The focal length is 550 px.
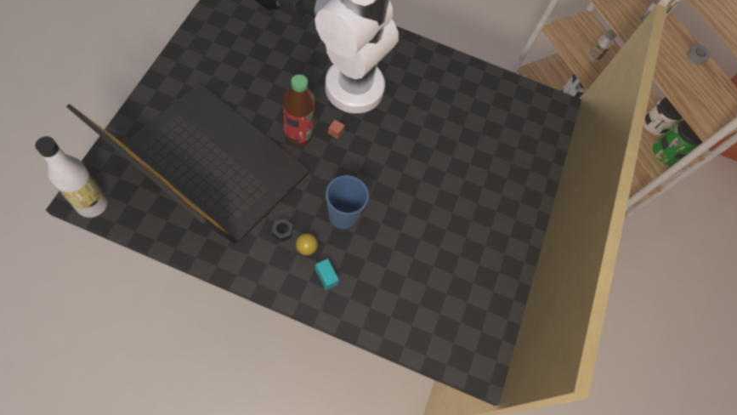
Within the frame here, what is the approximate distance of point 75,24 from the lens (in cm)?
210.6

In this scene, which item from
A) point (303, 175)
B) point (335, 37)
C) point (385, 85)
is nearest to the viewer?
point (335, 37)

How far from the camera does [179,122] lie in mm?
1184

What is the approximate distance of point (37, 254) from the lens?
5.694 feet

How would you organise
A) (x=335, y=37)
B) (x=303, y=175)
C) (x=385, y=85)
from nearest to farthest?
(x=335, y=37)
(x=303, y=175)
(x=385, y=85)

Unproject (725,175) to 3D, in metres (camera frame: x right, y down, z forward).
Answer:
(1.413, -0.126, 2.204)

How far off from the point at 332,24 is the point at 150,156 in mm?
464

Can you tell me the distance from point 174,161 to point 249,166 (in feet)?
0.501

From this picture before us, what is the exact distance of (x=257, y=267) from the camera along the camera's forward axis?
3.573 ft

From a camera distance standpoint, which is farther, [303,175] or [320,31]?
[303,175]

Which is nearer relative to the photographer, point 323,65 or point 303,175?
point 303,175

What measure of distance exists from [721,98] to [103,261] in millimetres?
1865

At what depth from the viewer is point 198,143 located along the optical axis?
116.9 cm

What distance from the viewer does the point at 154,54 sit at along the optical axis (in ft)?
6.879

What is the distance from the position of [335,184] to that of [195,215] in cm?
29.0

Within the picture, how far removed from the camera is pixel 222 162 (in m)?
1.158

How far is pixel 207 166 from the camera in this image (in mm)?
1150

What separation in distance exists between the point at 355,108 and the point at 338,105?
0.040 meters

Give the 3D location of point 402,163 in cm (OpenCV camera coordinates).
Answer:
(7.5, -9.7, 122.7)

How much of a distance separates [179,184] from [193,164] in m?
0.053

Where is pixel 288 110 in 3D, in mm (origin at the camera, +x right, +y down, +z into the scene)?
(-158, -192, 1100)

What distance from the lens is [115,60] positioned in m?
2.062
